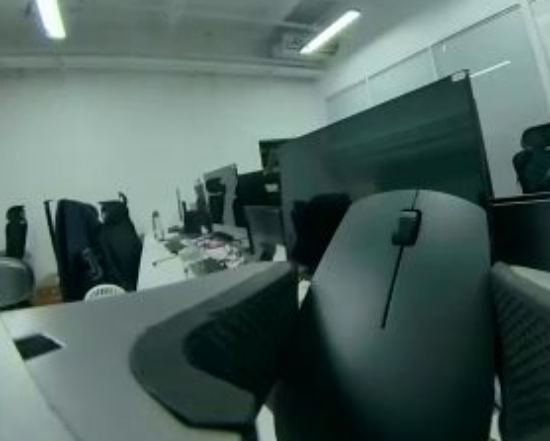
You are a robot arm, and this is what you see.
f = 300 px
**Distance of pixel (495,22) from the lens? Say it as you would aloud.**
Two hundred twenty centimetres

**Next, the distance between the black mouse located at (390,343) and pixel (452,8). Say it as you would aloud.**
Four hundred twenty-three centimetres

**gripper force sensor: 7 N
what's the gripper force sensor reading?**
7 newtons

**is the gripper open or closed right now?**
it's partly open, with its two fingers apart on either side of the mouse.

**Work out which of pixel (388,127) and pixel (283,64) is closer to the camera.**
Pixel (388,127)

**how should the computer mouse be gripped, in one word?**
gently

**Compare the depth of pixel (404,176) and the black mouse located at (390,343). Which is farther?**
Pixel (404,176)

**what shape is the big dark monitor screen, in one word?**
rectangular

